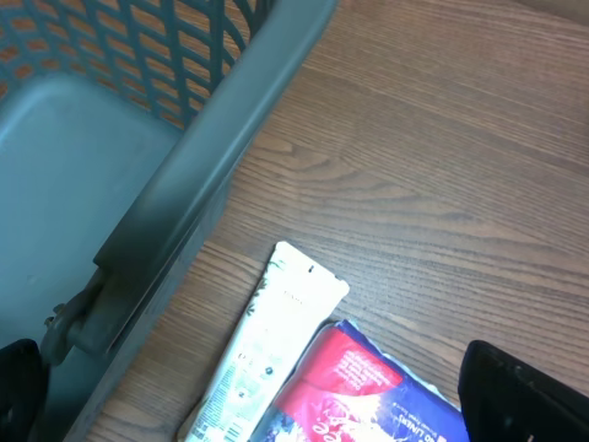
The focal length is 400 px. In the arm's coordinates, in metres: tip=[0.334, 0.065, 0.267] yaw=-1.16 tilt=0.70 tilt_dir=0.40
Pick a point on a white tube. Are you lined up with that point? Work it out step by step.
White tube: at (261, 350)
Spot straight below the gripper: (238, 332)
Gap right in the image ≈ 0.020 m
Gap up in the image ≈ -0.015 m
Image right, in the arm's axes = (cos(yaw), sin(yaw)) = (cos(-1.16), sin(-1.16)) = (0.399, -0.917)
Image up, in the arm's axes = (-sin(yaw), cos(yaw)) = (0.917, 0.399)
Move = gap right × image right + gap up × image up = 0.020 × (0.399, -0.917) + (-0.015) × (0.917, 0.399) = (-0.006, -0.024) m
Goal = tip + move = (0.334, 0.065) + (-0.006, -0.024) = (0.328, 0.041) m
Length of the move = √((-0.006)² + (-0.024)²) = 0.025 m
Lined up (within 0.02 m)? 0.025 ≥ 0.02, so no
